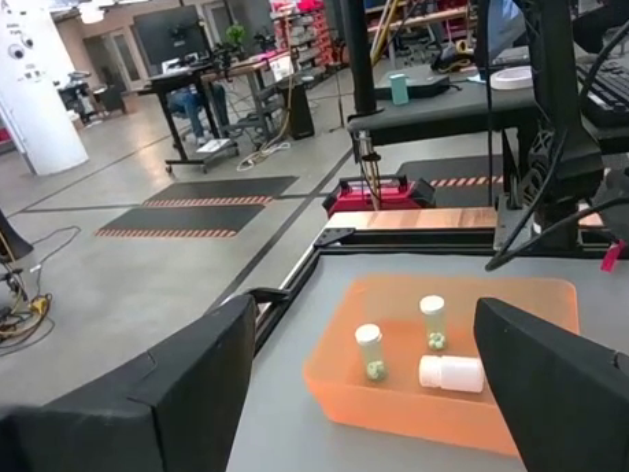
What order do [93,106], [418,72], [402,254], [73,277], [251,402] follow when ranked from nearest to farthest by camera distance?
[251,402] < [402,254] < [418,72] < [73,277] < [93,106]

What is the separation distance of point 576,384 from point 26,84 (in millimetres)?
5843

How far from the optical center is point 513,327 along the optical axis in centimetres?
8.7

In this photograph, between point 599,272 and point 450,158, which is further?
point 450,158

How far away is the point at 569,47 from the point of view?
0.509m

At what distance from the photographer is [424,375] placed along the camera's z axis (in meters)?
0.451

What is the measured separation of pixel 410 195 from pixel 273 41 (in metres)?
3.583

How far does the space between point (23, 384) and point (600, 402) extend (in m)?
2.550

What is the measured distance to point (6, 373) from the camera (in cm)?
220.1

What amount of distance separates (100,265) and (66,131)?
2.892 meters

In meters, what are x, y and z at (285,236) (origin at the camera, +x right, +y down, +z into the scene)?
(-0.177, 0.004, 2.781)

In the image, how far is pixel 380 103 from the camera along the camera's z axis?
3.332 feet

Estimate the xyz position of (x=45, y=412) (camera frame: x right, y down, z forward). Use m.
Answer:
(-0.024, 0.016, 0.040)

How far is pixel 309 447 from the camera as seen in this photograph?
43.7cm

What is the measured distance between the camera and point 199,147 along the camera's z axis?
472.4 cm

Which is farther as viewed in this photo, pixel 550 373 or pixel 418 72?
pixel 418 72

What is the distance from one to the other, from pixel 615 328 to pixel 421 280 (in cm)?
21.4

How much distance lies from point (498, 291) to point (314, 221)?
2.379 metres

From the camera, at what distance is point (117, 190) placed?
4.481 metres

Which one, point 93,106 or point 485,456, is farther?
point 93,106

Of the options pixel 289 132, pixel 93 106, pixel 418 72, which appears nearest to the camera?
pixel 418 72

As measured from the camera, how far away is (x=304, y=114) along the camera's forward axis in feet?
14.916

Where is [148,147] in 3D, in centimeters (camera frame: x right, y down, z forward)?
(-204.0, -109.1, 552.1)
